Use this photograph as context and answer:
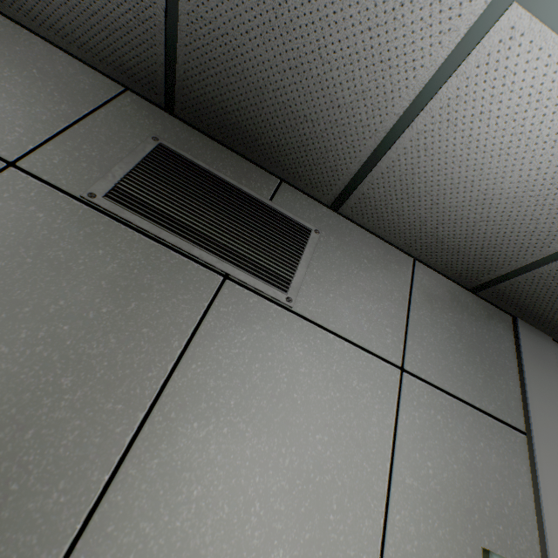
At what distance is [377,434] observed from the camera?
3.71 ft

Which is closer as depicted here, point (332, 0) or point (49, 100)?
point (332, 0)

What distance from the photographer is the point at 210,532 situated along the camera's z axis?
0.82 meters

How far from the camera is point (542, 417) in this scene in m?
1.46

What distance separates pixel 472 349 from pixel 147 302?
165cm

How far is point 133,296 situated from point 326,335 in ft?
2.62

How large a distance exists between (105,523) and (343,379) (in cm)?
89

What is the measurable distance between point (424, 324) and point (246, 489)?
1.14m

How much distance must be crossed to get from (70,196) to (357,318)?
1.33 m

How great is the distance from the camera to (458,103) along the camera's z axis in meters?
1.01

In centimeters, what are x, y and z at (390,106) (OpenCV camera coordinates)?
(43, -67, 109)

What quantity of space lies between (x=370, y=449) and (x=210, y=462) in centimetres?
62

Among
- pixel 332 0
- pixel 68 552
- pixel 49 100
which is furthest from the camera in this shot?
pixel 49 100

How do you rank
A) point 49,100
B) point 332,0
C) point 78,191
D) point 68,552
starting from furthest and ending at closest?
point 49,100 → point 78,191 → point 332,0 → point 68,552

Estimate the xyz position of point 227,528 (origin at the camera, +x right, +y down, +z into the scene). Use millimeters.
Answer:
(-153, 751, 839)

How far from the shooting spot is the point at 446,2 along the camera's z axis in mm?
830

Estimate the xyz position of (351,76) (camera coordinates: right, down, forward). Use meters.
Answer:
(0.28, -0.77, 1.05)

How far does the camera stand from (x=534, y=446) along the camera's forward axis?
4.45 ft

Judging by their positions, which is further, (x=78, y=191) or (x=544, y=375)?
(x=544, y=375)

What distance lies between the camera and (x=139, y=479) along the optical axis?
2.68 feet

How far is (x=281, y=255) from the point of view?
133cm

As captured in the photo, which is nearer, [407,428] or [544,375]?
[407,428]

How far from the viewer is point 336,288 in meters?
1.38
